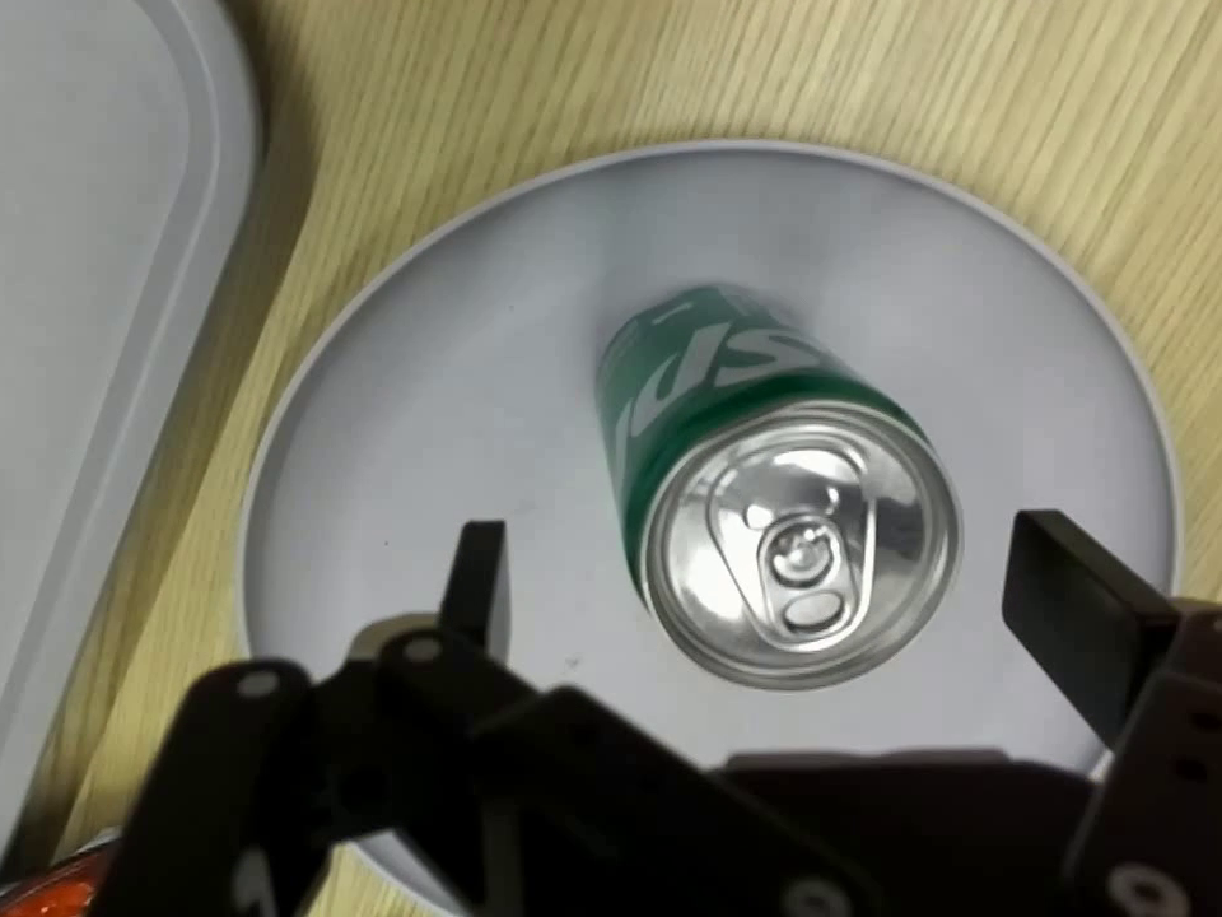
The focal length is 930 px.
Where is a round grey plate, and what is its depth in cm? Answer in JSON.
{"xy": [430, 434], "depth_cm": 25.4}
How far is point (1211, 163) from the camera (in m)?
0.237
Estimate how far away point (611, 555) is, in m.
0.270
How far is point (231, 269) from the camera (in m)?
0.230
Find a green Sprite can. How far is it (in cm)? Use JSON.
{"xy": [782, 485], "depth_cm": 15.2}
